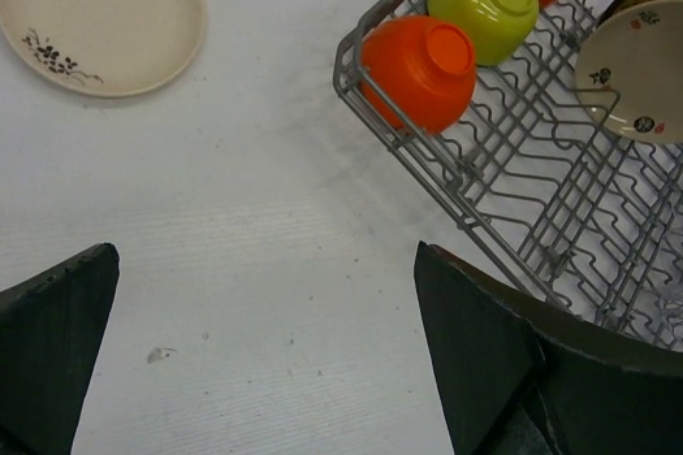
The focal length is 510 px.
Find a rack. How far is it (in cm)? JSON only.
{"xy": [580, 209], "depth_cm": 50.5}
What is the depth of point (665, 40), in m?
0.479
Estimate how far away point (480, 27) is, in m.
0.464
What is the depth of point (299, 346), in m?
0.381
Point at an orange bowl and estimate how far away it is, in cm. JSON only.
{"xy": [418, 57], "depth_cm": 41.1}
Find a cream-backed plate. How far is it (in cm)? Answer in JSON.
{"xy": [100, 8], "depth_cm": 39.4}
